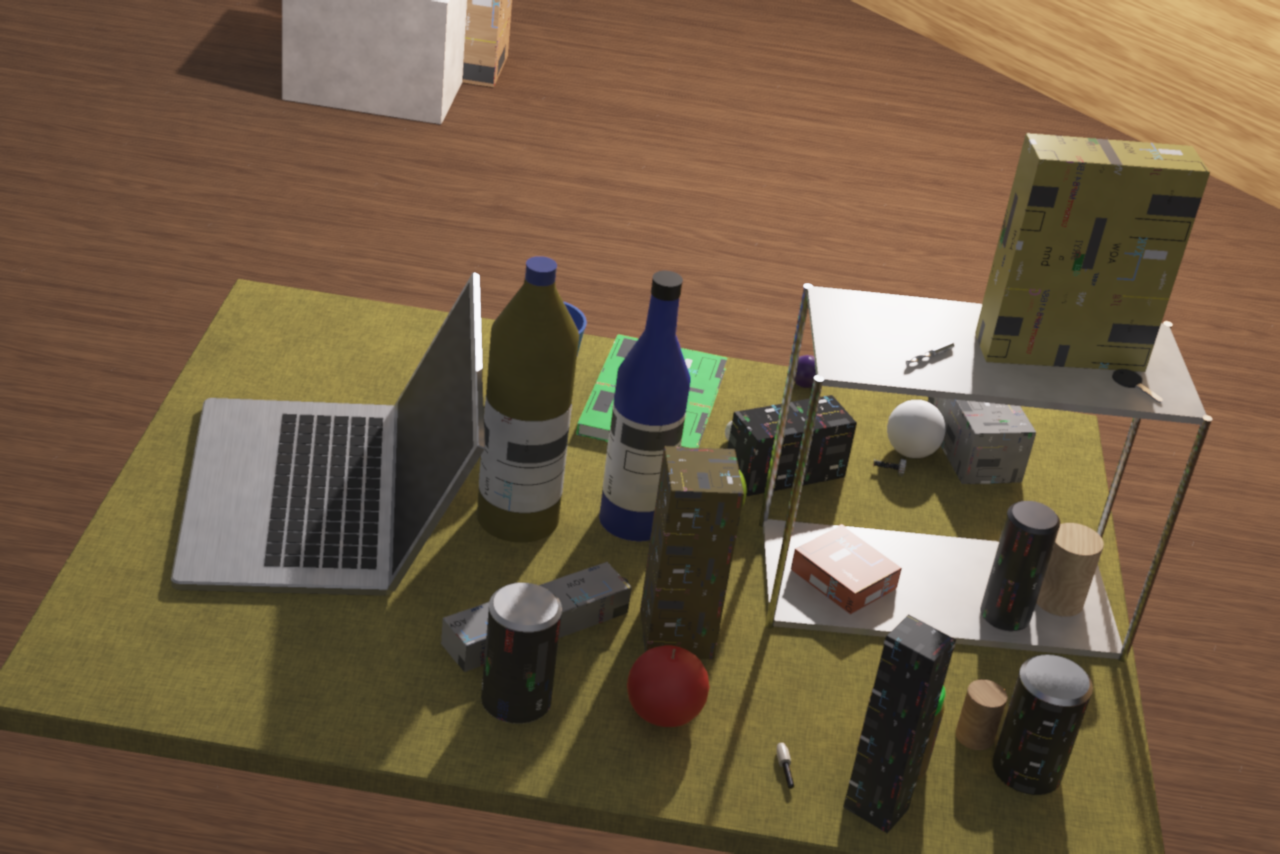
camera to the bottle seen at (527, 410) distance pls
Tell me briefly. Depth: 1.82 metres.
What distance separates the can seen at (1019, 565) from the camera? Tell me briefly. Estimated at 1.82 metres.
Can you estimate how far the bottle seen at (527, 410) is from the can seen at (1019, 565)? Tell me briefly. roughly 0.51 metres
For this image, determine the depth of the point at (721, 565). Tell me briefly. About 1.73 metres.
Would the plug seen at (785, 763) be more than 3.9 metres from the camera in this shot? no
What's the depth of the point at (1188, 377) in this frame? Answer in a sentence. Its depth is about 1.75 metres.
